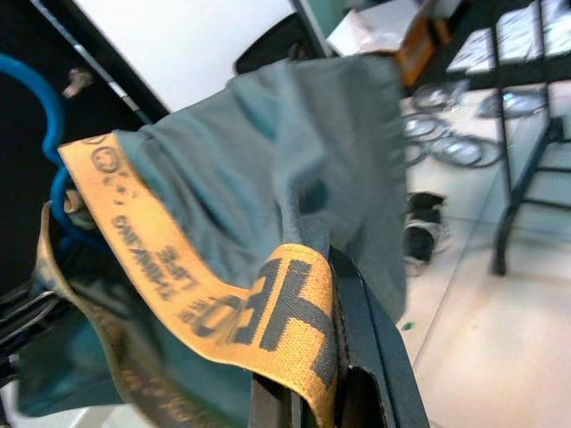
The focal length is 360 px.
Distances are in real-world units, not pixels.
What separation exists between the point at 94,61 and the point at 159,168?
121.3 centimetres

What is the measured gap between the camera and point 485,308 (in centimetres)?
86.5

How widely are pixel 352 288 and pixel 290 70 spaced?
0.342 feet

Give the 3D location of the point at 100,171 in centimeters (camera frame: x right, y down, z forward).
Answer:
(-8.5, -1.8, 16.6)

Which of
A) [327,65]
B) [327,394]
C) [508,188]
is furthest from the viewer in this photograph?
[508,188]

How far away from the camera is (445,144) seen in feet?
4.015

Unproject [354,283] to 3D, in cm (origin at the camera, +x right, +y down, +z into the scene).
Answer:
(1.6, 1.7, 8.2)

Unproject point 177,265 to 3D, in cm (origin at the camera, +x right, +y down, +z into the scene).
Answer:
(-4.0, 2.1, 13.4)

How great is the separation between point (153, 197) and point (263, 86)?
6.7cm

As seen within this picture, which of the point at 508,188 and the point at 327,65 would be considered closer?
the point at 327,65

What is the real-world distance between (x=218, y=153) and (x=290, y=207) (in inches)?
2.26

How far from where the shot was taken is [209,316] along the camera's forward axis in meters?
0.119

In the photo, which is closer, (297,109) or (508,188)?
(297,109)

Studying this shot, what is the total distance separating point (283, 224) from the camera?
11.1 cm

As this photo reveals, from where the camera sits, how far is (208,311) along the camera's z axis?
4.77 inches

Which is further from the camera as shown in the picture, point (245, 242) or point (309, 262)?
point (245, 242)

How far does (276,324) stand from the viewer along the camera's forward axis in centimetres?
6.8

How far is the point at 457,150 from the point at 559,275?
0.498 metres

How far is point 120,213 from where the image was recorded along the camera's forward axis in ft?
0.493

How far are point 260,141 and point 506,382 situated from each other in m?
0.880

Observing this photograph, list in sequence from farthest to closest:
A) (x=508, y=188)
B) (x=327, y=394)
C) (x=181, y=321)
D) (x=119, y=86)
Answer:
1. (x=119, y=86)
2. (x=508, y=188)
3. (x=181, y=321)
4. (x=327, y=394)

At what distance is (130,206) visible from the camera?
0.496 feet

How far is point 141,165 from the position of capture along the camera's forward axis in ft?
0.509
